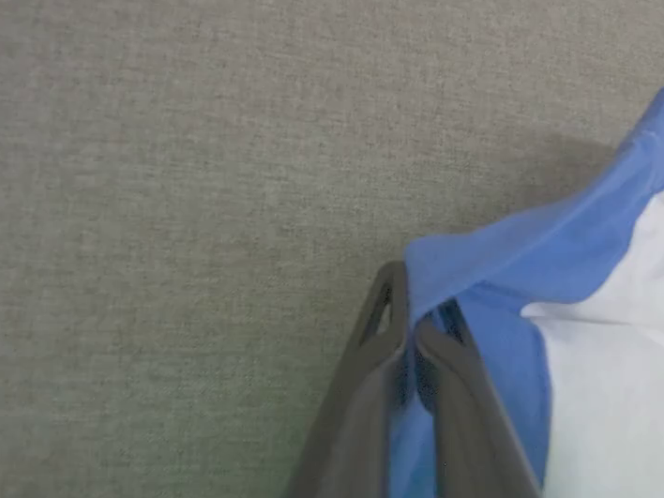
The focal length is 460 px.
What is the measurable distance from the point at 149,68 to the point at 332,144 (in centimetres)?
5.9

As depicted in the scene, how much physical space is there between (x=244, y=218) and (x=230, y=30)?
2.41 inches

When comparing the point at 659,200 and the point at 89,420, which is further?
the point at 659,200

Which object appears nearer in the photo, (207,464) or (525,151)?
(207,464)

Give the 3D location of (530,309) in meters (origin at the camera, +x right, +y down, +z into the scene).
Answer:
(0.062, 0.019, 0.137)

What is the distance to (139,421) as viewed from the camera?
5.12 inches

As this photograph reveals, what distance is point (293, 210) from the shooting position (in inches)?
5.57

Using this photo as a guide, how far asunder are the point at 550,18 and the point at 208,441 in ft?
0.62

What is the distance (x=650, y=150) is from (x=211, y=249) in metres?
0.15

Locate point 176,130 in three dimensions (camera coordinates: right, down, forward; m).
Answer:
(-0.045, -0.035, 0.141)

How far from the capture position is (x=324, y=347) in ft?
0.45

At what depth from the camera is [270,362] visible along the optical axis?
13.5 cm

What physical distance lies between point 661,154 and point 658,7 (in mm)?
76

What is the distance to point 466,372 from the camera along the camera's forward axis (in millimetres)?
72

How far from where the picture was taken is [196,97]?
14.4 cm

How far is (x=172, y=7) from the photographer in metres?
0.15

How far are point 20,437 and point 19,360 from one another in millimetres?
20

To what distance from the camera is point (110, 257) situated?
135 mm

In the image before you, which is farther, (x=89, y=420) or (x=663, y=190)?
(x=663, y=190)

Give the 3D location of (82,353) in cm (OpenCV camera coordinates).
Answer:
(-6.6, 2.8, 13.1)

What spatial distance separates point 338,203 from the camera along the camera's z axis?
0.14 metres
